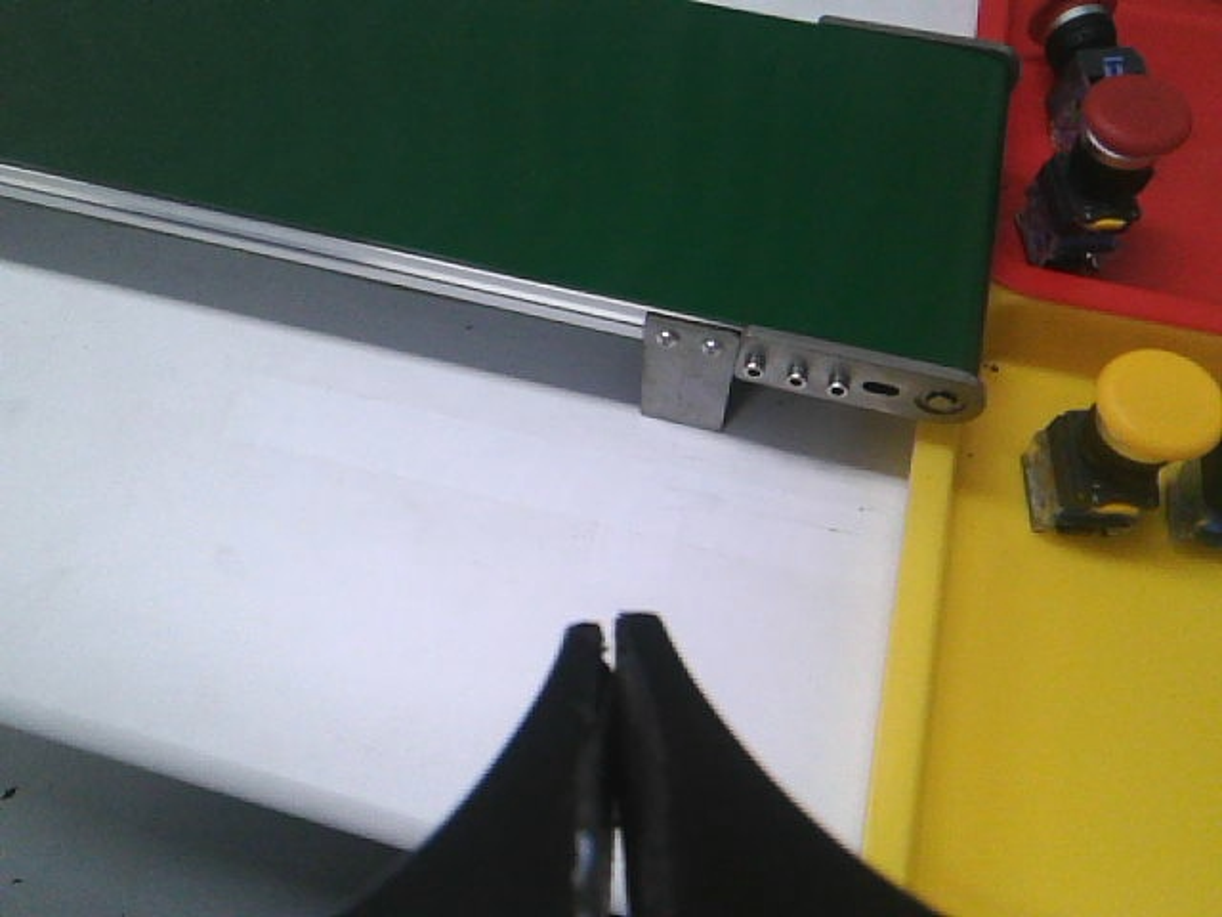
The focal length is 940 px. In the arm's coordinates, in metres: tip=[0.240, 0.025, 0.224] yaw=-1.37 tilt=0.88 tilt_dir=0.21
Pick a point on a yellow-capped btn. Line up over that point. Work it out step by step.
Yellow-capped btn: at (1119, 444)
Where the gripper would land: (638, 868)
Error right in the image: about 0.151 m
Error up in the image: about 0.110 m
Image right, in the arm's axes = (cos(yaw), sin(yaw)) = (cos(-1.37), sin(-1.37)) = (0.199, -0.980)
Image up, in the arm's axes = (-sin(yaw), cos(yaw)) = (0.980, 0.199)
Move = error right * image right + error up * image up = 0.151 * (0.199, -0.980) + 0.110 * (0.980, 0.199) = (0.138, -0.126) m
Goal = tip + move = (0.240, 0.025) + (0.138, -0.126) = (0.378, -0.101) m
Distance to move = sqrt(0.138^2 + (-0.126)^2) = 0.187 m
Already lined up (within 0.02 m)? 0.187 >= 0.02, so no
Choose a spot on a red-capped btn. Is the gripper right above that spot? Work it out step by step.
Red-capped btn: at (1110, 157)
Where the gripper would land: (638, 868)
Error right in the image: about 0.180 m
Error up in the image: about 0.229 m
Image right, in the arm's axes = (cos(yaw), sin(yaw)) = (cos(-1.37), sin(-1.37)) = (0.199, -0.980)
Image up, in the arm's axes = (-sin(yaw), cos(yaw)) = (0.980, 0.199)
Move = error right * image right + error up * image up = 0.180 * (0.199, -0.980) + 0.229 * (0.980, 0.199) = (0.260, -0.131) m
Goal = tip + move = (0.240, 0.025) + (0.260, -0.131) = (0.500, -0.106) m
Distance to move = sqrt(0.260^2 + (-0.131)^2) = 0.291 m
Lined up (within 0.02 m)? 0.291 >= 0.02, so no
